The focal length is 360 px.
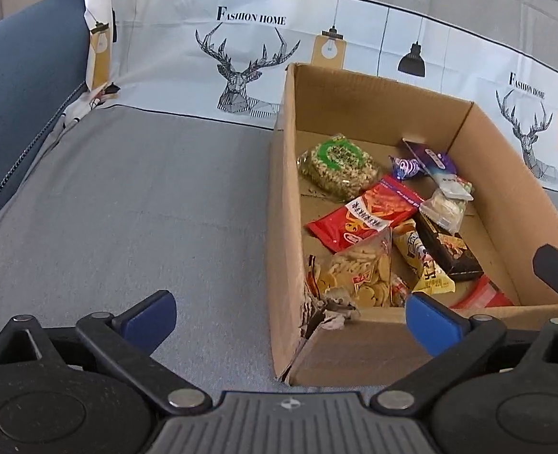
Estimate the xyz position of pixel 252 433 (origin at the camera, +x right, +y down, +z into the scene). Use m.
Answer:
(-0.005, 0.035, 0.054)

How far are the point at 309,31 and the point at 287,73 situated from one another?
0.829 feet

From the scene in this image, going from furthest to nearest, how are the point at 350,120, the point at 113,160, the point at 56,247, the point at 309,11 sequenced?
the point at 309,11 > the point at 350,120 > the point at 113,160 > the point at 56,247

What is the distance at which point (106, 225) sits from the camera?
1.196 ft

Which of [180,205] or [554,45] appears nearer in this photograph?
[180,205]

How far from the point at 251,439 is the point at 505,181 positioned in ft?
1.48

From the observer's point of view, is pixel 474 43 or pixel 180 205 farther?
pixel 474 43

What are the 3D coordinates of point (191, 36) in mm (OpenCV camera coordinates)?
(-162, -343, 568)

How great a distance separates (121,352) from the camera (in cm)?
7.6

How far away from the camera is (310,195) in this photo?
0.41 metres

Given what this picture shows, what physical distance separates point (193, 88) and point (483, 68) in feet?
1.93

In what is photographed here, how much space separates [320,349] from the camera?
22.1 cm

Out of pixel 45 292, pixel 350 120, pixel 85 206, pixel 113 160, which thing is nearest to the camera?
pixel 45 292

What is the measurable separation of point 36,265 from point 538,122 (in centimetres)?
95.3

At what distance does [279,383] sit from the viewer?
284mm

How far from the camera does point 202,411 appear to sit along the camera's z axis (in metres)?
0.06

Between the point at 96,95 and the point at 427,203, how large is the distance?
545mm

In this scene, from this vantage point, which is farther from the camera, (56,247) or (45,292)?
(56,247)

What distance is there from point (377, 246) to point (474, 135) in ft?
0.97

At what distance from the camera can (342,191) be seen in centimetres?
40.3

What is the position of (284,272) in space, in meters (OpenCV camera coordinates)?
(0.004, 0.032, 0.255)

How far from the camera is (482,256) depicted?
0.38 meters

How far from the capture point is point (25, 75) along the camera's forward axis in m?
0.34
